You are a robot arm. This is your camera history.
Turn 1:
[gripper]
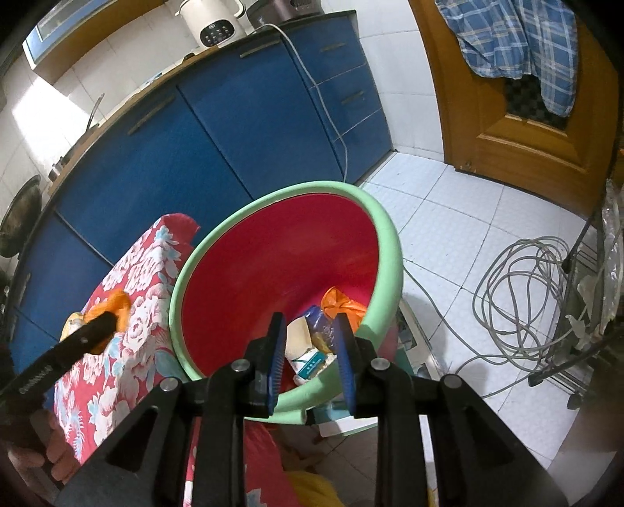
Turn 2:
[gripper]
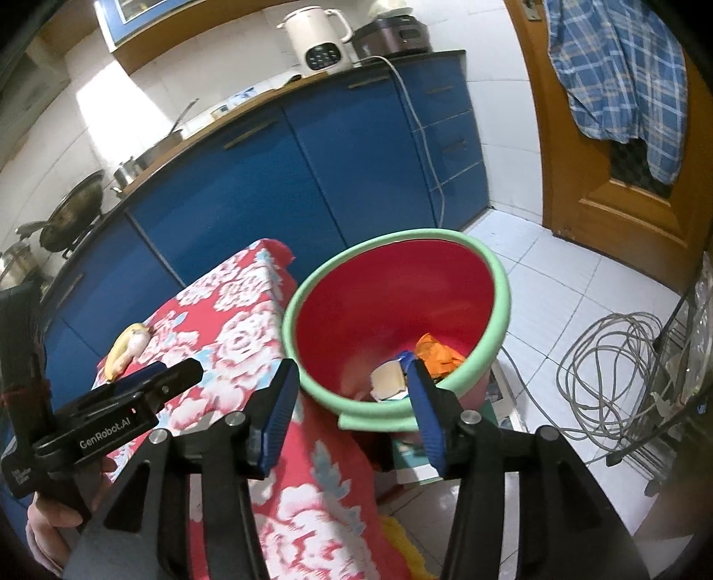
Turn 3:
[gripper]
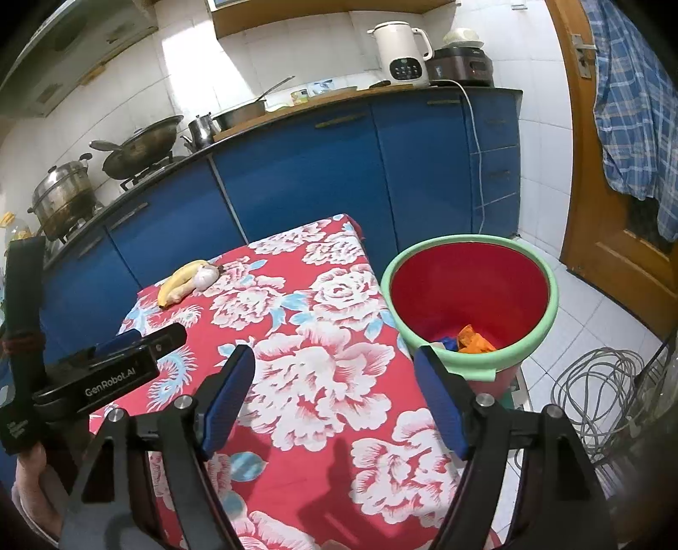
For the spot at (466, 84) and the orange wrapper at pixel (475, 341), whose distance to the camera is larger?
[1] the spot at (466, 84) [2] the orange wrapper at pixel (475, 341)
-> [1] the spot at (466, 84)
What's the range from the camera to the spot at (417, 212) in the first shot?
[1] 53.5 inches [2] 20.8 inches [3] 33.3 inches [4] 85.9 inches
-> [3] 33.3 inches
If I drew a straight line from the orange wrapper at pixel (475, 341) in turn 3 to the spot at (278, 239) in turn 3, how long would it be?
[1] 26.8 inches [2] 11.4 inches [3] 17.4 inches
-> [3] 17.4 inches
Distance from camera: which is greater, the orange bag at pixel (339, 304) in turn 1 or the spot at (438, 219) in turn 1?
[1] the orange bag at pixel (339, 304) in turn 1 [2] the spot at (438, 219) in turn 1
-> [2] the spot at (438, 219) in turn 1
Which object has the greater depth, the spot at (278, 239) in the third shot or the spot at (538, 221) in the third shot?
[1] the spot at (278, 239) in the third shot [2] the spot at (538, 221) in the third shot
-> [2] the spot at (538, 221) in the third shot
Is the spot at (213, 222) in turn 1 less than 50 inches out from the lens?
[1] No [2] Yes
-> [2] Yes
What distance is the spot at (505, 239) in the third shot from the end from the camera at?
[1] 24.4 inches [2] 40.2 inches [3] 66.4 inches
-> [1] 24.4 inches
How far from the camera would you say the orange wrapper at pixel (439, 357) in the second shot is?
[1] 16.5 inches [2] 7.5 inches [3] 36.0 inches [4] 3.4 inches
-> [1] 16.5 inches
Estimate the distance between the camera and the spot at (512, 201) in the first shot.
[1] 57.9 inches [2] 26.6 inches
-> [2] 26.6 inches
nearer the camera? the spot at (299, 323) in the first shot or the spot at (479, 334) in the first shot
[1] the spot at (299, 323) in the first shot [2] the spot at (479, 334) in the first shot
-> [1] the spot at (299, 323) in the first shot
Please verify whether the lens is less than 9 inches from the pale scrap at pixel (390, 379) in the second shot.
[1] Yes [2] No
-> [2] No
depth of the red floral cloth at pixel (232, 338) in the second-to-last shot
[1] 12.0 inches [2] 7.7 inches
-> [1] 12.0 inches
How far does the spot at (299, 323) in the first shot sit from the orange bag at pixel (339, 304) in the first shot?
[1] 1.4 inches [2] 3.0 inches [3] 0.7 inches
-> [2] 3.0 inches
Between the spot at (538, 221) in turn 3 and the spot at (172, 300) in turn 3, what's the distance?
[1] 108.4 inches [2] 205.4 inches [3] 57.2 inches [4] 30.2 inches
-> [3] 57.2 inches
